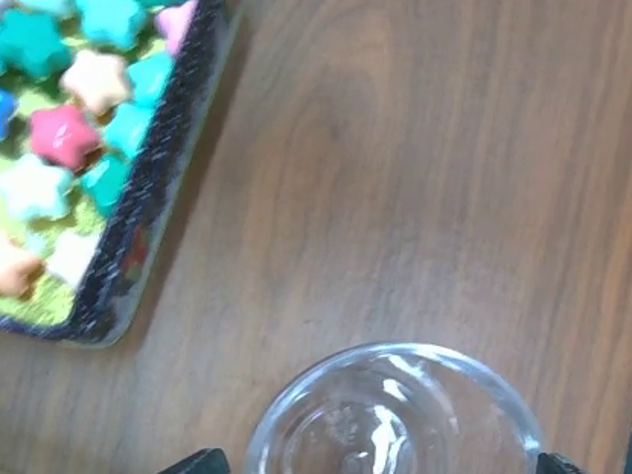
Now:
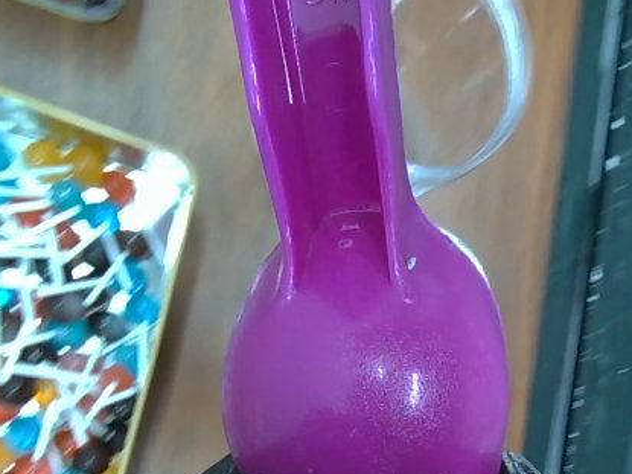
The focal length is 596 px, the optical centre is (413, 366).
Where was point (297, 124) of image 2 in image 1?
moved
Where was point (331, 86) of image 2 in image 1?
moved
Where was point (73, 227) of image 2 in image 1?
out of view
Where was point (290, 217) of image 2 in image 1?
moved
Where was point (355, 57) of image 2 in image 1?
moved
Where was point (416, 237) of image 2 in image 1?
moved
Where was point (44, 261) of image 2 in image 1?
out of view
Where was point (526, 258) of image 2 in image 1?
out of view
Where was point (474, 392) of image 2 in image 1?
moved
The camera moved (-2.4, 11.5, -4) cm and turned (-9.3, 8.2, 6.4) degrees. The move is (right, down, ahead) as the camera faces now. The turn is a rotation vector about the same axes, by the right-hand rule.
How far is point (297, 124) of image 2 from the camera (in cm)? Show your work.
Match in image 1: it moved, so can't triangulate
Depth ≈ 9.6 cm
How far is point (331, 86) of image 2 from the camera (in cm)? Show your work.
Match in image 1: it moved, so can't triangulate
Depth ≈ 9.3 cm
